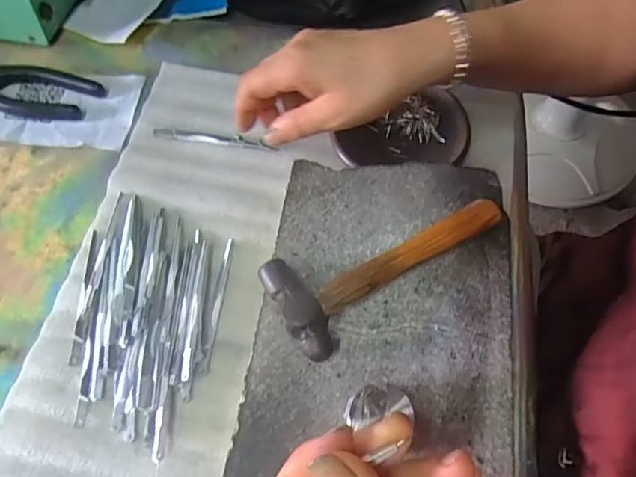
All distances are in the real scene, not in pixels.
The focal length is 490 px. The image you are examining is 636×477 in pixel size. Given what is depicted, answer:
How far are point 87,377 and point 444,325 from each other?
236mm

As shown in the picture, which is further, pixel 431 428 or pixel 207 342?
pixel 207 342

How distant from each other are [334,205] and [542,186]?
0.82 meters

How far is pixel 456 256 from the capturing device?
31.4 centimetres

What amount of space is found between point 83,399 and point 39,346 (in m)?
0.05

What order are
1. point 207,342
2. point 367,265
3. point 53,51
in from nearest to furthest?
point 367,265 → point 207,342 → point 53,51

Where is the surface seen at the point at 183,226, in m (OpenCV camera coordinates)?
(-0.105, -0.010, 0.383)

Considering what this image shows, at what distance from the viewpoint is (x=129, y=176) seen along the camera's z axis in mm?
404

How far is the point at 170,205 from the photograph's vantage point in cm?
39.3

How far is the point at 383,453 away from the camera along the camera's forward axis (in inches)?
6.98

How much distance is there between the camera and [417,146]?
1.369 ft

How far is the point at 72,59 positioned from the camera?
0.48 metres

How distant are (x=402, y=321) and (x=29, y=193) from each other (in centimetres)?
32.0

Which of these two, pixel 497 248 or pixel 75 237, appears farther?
pixel 75 237

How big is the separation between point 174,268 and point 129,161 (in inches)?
4.46

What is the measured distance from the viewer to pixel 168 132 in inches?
16.75

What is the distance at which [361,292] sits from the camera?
287 mm

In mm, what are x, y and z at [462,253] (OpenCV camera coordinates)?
(93, 10, 315)

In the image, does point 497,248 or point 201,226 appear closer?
point 497,248

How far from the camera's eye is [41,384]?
12.84 inches

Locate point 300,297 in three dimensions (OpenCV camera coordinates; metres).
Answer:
(-0.010, 0.034, 0.280)

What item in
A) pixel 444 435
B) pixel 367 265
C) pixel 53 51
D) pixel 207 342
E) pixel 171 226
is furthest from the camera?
pixel 53 51

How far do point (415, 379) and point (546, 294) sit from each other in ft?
0.63
